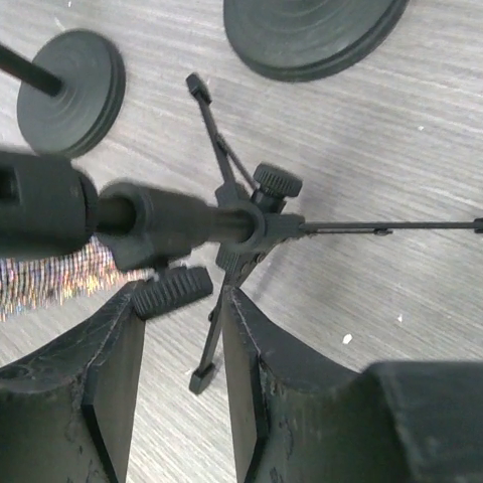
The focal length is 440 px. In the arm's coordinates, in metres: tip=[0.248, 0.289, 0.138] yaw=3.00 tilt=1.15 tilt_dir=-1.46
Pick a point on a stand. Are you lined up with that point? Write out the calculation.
Stand: at (298, 40)
Going straight down, the gripper lands at: (288, 308)
Offset right in the image ≈ 0.020 m
Offset up in the image ≈ 0.152 m
Image right, in the arm's axes = (cos(yaw), sin(yaw)) = (cos(3.00), sin(3.00)) = (-0.990, 0.141)
Image up, in the arm's axes = (-sin(yaw), cos(yaw)) = (-0.141, -0.990)
Move = offset right × image right + offset up × image up = 0.020 × (-0.990, 0.141) + 0.152 × (-0.141, -0.990) = (-0.041, -0.148) m
Target = tip + move = (0.248, 0.289) + (-0.041, -0.148) = (0.207, 0.141) m
Length of the move = √((-0.041)² + (-0.148)²) = 0.154 m
Lined up (within 0.02 m)? 0.154 ≥ 0.02, so no
